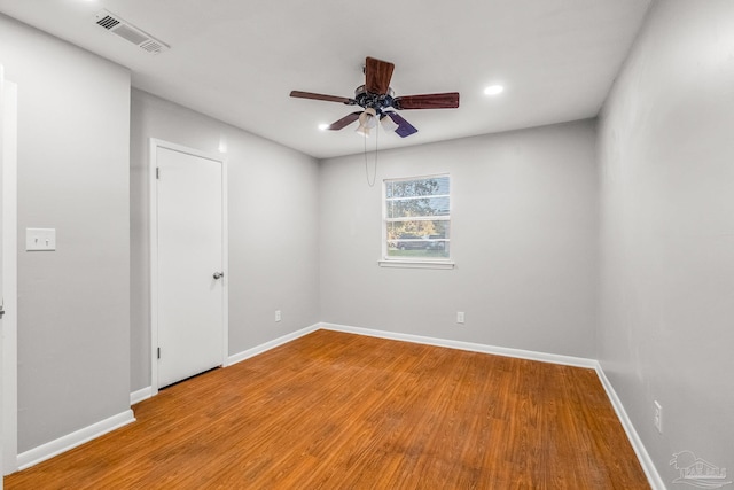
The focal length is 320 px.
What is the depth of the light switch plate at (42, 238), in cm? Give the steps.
Opposite edges: (25, 239), (55, 239)
True span ≈ 18.6 cm
Span in the image = 55 - 25 = 30 px
Depth = focal length · true span / span in the image = 320 · 18.6 / 30 = 198.4 cm
